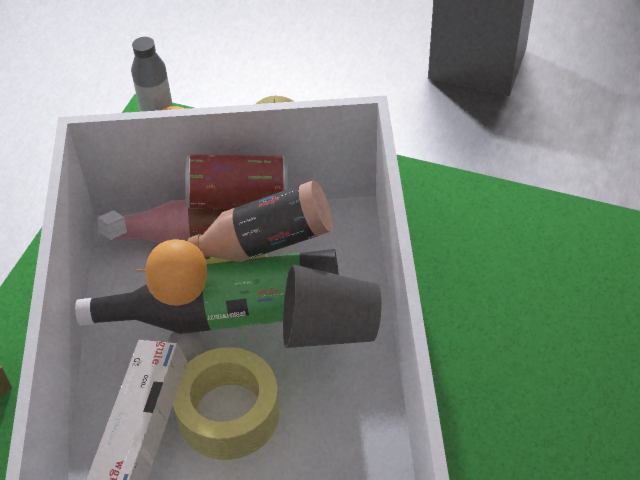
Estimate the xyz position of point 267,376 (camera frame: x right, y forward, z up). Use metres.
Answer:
(-0.058, 1.117, -0.151)

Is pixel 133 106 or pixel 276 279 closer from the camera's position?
pixel 276 279

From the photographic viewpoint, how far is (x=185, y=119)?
1222 millimetres

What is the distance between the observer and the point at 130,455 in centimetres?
102.2

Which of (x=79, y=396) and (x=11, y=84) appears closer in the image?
(x=79, y=396)

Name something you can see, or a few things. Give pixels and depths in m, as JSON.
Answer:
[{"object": "block", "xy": [112, 224], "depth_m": 1.237}, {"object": "cup", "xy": [329, 309], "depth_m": 1.036}]

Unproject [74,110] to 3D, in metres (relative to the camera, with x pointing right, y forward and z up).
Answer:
(-0.605, 2.485, 0.319)

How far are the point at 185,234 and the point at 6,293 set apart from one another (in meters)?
0.237

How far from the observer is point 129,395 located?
3.501 ft

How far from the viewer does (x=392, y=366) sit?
1.177 m

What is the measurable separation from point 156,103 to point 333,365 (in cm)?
47.3

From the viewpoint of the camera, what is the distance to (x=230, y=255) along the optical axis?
43.92 inches

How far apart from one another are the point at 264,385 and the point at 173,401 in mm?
100

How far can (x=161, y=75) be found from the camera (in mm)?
1378

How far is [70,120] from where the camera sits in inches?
47.93

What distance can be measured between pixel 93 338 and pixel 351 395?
0.320 m

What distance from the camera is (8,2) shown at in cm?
277.4

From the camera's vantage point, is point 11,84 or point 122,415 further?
point 11,84
